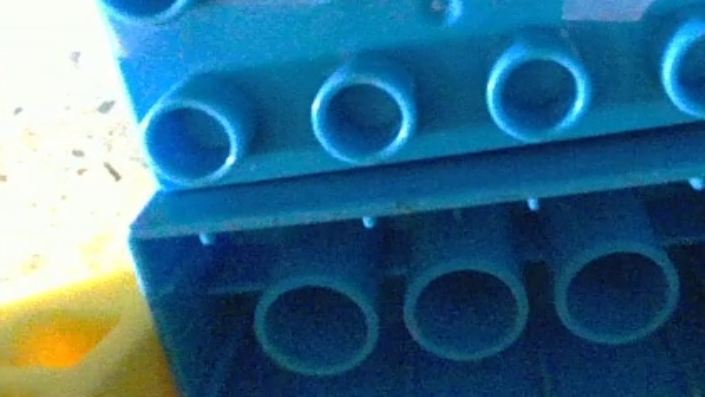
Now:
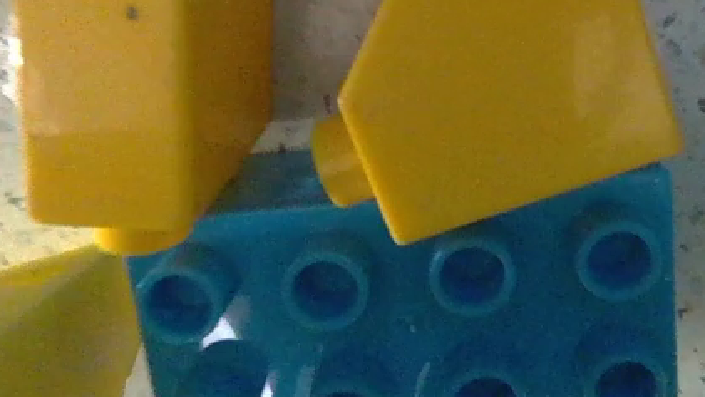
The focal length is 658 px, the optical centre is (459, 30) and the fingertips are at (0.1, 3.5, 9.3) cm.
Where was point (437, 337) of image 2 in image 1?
[478, 13]
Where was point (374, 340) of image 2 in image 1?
[396, 23]
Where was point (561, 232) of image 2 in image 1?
out of view
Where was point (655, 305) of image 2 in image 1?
out of view
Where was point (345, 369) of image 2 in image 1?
[361, 58]
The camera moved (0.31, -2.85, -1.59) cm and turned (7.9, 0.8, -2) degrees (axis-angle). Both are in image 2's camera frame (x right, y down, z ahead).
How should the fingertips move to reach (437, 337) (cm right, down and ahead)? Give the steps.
Match in image 1: (478, 13)
Lens distortion: small
With the camera's turn undone = (478, 13) rotated by (-7.9, -0.8, 2) degrees = (468, 105)
Disparity in y = 105 - 337 = -232 px
Pixels from centre = 105 - 30 = 75 px
Depth = (focal length * move down - pixels from centre * move ahead) / disparity = (658 * (-2.85) - 75 * (-1.59)) / (-232) = (-1875.3 - (-119.25)) / (-232) = -1756.05 / (-232) = 7.6 cm
Right of the camera = (x - centre x) * depth / focal length = (437 - 459) * 7.6 / 658 = -0.3 cm
Down from the camera = (y - centre y) * depth / focal length = (337 - 30) * 7.6 / 658 = 3.5 cm
From the fingertips = (right, down, depth) - fingertips = (-0.3, 3.5, 7.6) - (0.1, 3.5, 9.3) = (-0.4, 0.0, -1.7) cm
Between the fingers? yes
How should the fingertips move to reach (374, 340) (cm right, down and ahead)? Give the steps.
Match in image 1: (396, 23)
Lens distortion: small
With the camera's turn undone = (396, 23) rotated by (-7.9, -0.8, 2) degrees = (385, 112)
Disparity in y = 112 - 340 = -228 px
Pixels from centre = 112 - 30 = 82 px
Depth = (focal length * move down - pixels from centre * move ahead) / disparity = (658 * (-2.85) - 82 * (-1.59)) / (-228) = (-1875.3 - (-130.38)) / (-228) = -1744.92 / (-228) = 7.7 cm
Right of the camera = (x - centre x) * depth / focal length = (374 - 459) * 7.7 / 658 = -1.0 cm
Down from the camera = (y - centre y) * depth / focal length = (340 - 30) * 7.7 / 658 = 3.6 cm
From the fingertips = (right, down, depth) - fingertips = (-1.0, 3.6, 7.7) - (0.1, 3.5, 9.3) = (-1.1, 0.1, -1.6) cm
Between the fingers? yes
